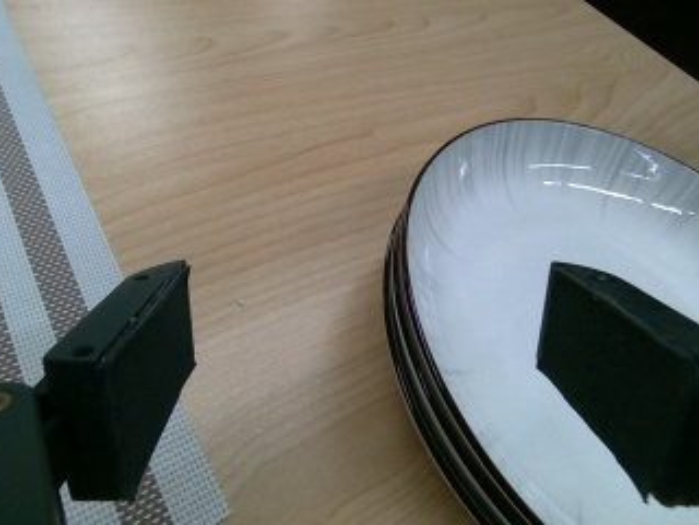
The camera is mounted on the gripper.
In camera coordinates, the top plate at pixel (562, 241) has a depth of 21.3 cm.
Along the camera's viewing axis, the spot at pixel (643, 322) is 7.5 cm out.
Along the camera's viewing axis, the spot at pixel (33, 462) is 5.0 cm out.
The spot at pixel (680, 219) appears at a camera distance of 21.4 cm.
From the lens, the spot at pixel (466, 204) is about 18.9 cm away.
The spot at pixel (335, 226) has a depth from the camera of 20.4 cm.
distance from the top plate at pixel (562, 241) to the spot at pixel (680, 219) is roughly 5.2 cm
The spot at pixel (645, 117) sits 34.6 cm from the camera.
